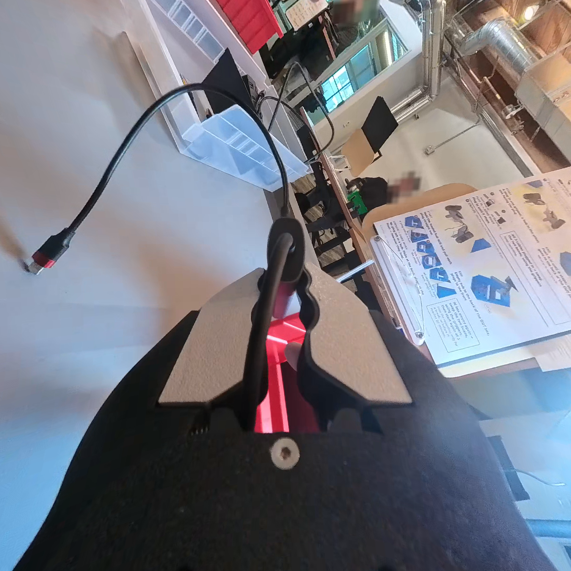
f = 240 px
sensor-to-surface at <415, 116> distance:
4.50 meters
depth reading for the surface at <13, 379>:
0.12 meters
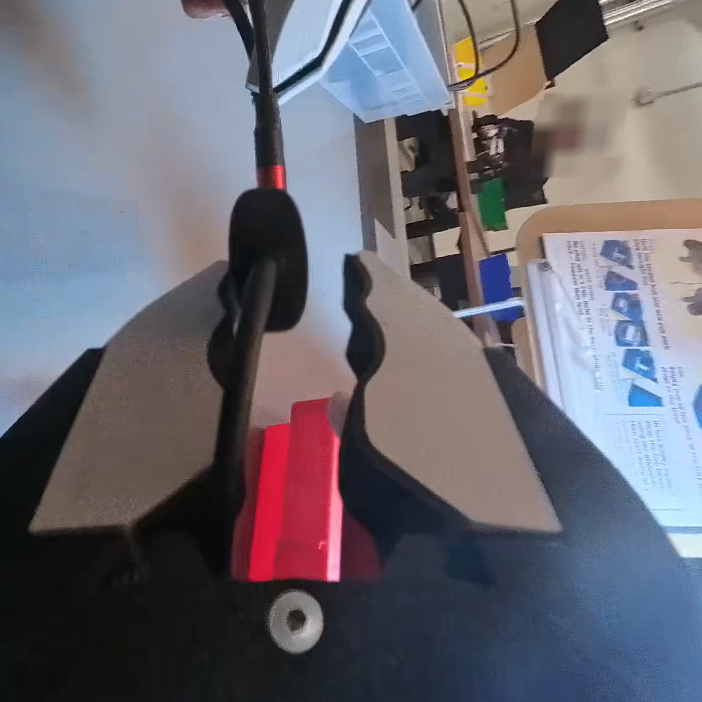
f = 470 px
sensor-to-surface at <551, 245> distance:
0.51 meters
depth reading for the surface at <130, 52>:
0.18 meters
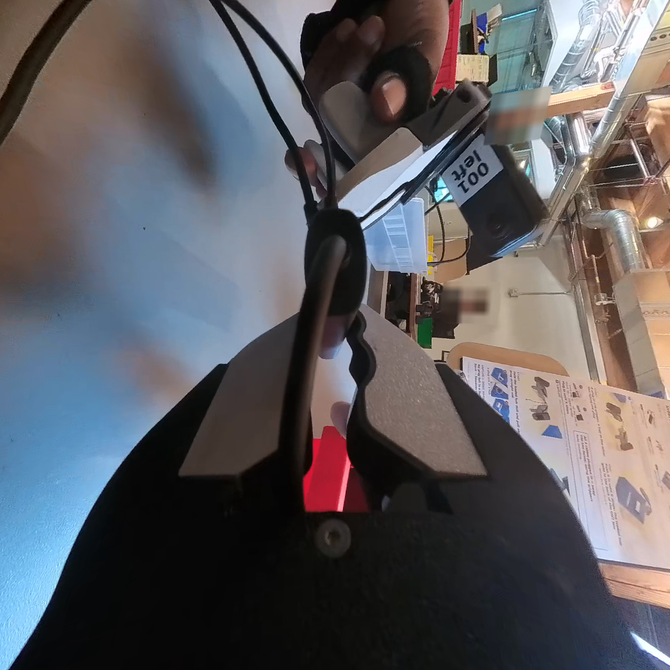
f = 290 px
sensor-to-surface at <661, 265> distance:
3.61 meters
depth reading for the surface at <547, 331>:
4.44 meters
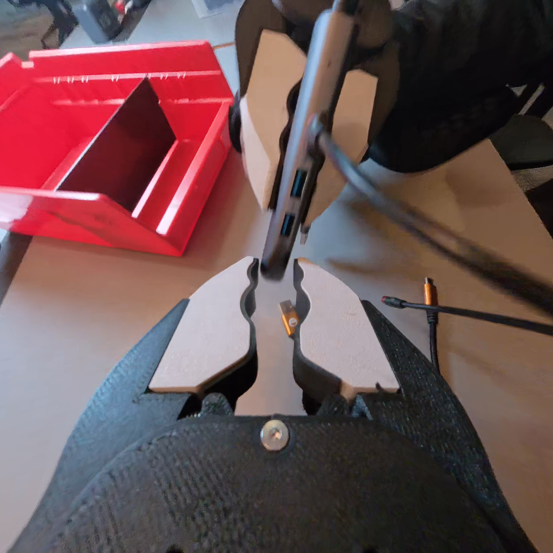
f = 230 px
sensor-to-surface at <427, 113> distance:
0.27 meters
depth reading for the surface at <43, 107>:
0.32 meters
